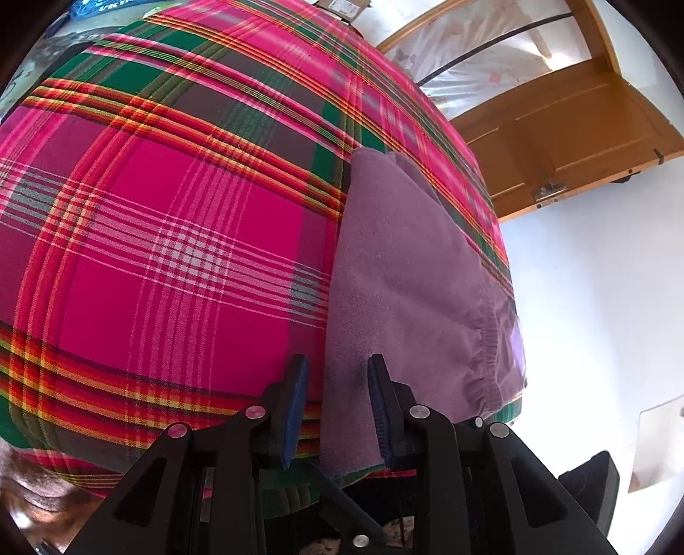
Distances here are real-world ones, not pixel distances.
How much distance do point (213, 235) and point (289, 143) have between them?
3.14 inches

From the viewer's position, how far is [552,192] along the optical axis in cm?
78.1

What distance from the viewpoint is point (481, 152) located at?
1173 mm

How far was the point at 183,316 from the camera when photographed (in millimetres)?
82

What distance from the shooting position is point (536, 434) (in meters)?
0.832

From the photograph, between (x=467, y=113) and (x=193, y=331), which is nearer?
(x=193, y=331)

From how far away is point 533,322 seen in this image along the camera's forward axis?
0.987 metres

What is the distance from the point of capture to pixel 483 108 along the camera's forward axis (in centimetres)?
123.8

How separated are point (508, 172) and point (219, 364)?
55.20 inches

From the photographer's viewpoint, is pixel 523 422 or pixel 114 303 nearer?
pixel 114 303

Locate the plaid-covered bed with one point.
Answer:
(170, 238)

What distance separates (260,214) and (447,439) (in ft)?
0.373

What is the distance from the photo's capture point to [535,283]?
1015mm

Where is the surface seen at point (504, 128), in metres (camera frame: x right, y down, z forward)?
(0.935, -0.947, 1.072)

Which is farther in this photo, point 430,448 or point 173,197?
point 173,197

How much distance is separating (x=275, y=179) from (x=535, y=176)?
1.274 m

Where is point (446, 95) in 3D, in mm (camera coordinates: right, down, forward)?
(717, -1337, 1303)

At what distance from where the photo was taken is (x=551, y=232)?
97.2cm
